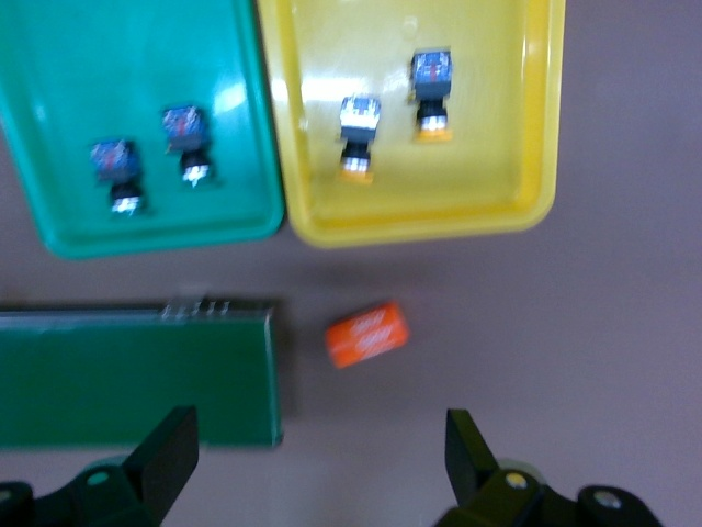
<question>Find the real distance, not the image one, between point (539, 379) and the yellow tray at (517, 208). Tell me briefly.</question>
<answer>That's roughly 8.7 inches.</answer>
<question>Find the real distance, not the image one, between point (525, 130) and the green tray at (66, 220). Tell me briefly.</question>
<answer>That's roughly 19.1 inches.</answer>
<question>Find the real distance, not the image one, between point (563, 327) and point (83, 331). Tell me briefly.</question>
<answer>That's roughly 20.4 inches.</answer>
<question>Find the real distance, not the image one, between point (306, 54) and point (176, 249). Tell me briefly.</question>
<answer>That's roughly 9.6 inches.</answer>
<question>What's the distance to the yellow tray at (517, 208) from the camera position? Tell me briefly.</question>
<answer>Looks like 17.2 inches.</answer>
<question>What's the distance to the green tray at (66, 220) from the camera position? Tell me briefly.</question>
<answer>That's 17.6 inches.</answer>
